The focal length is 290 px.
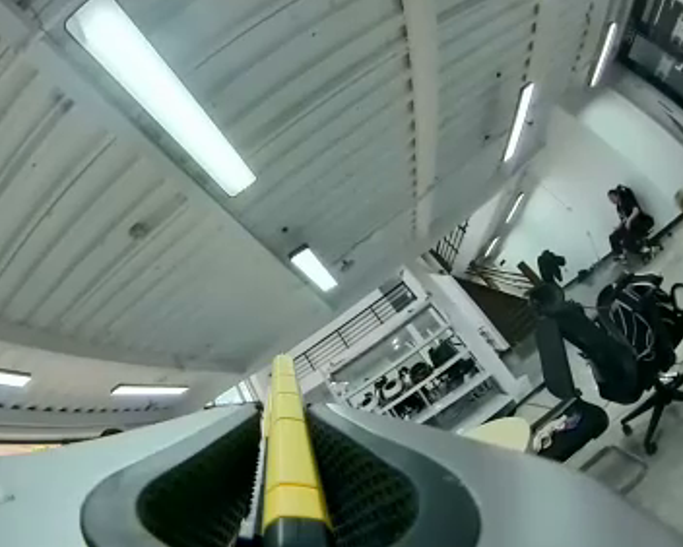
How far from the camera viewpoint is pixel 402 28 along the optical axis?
174.9 cm

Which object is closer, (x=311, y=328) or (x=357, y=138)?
(x=357, y=138)

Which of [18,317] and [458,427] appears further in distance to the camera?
[458,427]

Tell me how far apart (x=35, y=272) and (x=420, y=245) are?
505.9 centimetres

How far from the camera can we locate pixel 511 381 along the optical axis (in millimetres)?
3910

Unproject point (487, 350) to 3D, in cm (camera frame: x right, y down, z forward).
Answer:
(216.4, 111.2, 414.9)

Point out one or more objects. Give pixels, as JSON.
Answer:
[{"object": "knife", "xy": [290, 466]}]

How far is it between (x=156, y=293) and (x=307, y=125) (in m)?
1.978

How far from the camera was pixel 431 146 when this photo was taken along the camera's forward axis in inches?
109.98

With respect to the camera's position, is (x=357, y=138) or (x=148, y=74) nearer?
(x=148, y=74)

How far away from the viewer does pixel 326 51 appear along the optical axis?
1.581 metres

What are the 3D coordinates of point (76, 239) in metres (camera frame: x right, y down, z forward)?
(-1.715, -0.216, 1.414)

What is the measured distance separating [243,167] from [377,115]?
4.661ft

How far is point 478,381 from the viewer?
3858mm

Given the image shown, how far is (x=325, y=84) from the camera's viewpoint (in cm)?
177.5

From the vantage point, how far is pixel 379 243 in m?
4.369

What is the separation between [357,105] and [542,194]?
544.6 cm

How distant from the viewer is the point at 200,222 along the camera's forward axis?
2.032m
